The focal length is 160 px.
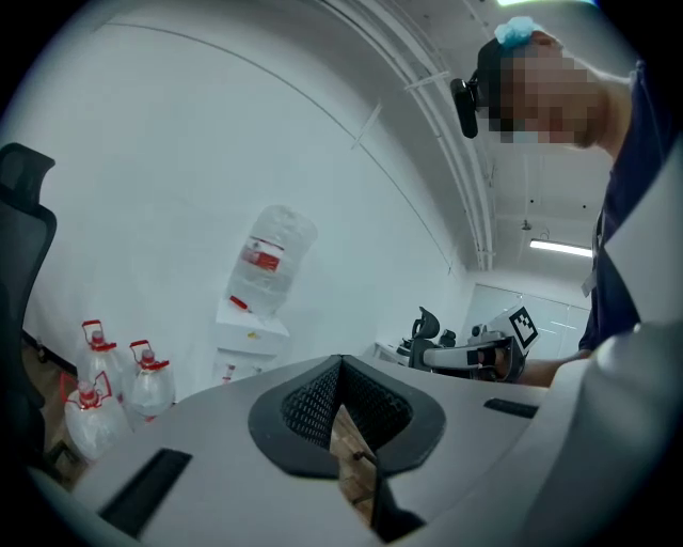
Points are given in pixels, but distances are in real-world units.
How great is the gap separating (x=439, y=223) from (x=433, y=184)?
49.1cm

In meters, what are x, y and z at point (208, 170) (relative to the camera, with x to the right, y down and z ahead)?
(-0.579, -0.465, 0.515)

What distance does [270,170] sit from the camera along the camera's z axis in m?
0.68

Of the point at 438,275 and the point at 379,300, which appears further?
the point at 438,275

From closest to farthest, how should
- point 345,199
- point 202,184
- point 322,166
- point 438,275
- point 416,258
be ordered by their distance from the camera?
point 202,184
point 322,166
point 345,199
point 416,258
point 438,275

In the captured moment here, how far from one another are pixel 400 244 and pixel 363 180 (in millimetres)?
641

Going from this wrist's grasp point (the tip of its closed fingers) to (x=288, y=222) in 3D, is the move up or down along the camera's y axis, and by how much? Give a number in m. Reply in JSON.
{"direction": "up", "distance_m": 0.250}

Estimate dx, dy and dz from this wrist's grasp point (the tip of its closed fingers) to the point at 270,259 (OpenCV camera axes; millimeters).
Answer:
(-258, -114, 441)

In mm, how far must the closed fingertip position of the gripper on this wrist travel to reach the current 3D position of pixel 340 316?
1006

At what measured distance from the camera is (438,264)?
1934 mm

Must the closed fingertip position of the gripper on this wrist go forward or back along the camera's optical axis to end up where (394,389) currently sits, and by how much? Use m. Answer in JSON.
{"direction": "back", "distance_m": 0.047}

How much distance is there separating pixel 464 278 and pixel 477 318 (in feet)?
2.96

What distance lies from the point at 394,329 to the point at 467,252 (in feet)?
8.73

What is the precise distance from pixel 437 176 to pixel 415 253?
1085 millimetres

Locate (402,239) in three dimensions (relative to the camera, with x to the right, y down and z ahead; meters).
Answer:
(0.564, -0.324, 1.374)

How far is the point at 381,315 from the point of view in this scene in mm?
1360

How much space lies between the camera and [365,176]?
1022mm

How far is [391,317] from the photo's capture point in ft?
4.78

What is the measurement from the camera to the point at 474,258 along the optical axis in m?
2.93

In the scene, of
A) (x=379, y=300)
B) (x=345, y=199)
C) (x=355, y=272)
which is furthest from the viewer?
(x=379, y=300)

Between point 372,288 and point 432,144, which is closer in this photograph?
point 372,288

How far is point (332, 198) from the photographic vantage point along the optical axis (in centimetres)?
90.8

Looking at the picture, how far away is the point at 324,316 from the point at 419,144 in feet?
6.42

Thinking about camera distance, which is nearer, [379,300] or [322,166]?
[322,166]

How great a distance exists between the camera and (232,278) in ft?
1.84

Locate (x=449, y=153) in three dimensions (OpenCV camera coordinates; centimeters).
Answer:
(102.8, -115.0, 111.8)

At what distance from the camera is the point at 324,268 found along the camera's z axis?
0.96m
